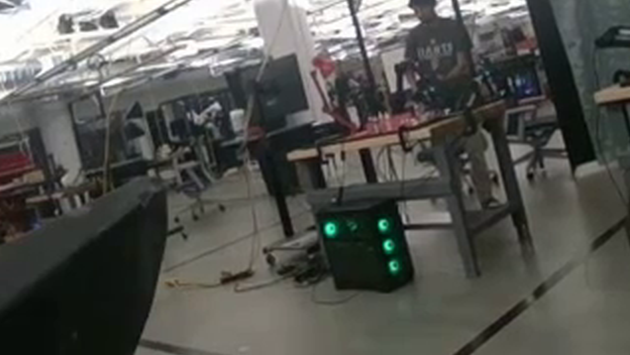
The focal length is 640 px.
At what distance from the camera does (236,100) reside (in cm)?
516.8

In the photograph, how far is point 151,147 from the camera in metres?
5.101

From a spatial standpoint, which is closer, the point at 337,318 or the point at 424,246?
the point at 337,318

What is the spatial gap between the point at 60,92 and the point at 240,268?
1.999 meters

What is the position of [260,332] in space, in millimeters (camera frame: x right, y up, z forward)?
(-281, -799, 3485)

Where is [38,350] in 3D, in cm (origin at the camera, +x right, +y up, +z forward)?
(-2.9, -1.8, 7.2)

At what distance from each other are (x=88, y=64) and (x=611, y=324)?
13.674ft

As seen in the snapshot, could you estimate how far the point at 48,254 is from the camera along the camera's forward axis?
0.076 meters

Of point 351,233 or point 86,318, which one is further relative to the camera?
point 351,233

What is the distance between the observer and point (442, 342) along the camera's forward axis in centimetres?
275.8

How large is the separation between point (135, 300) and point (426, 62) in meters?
3.729

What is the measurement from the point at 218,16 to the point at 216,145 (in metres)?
1.059

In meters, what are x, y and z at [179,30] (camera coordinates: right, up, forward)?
(-1.095, 1.193, 5.157)

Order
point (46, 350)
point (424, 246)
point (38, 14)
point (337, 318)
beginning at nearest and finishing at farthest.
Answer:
point (46, 350) → point (337, 318) → point (424, 246) → point (38, 14)

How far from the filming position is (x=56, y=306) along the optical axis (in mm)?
74

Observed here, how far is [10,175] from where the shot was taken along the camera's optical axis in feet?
15.572

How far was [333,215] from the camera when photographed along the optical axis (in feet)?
12.023

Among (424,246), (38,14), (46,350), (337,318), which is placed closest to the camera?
(46,350)

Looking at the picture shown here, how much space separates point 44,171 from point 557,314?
147.87 inches

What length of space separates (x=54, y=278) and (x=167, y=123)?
515.8 cm

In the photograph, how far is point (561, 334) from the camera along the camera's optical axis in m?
2.520

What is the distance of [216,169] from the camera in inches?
200.98
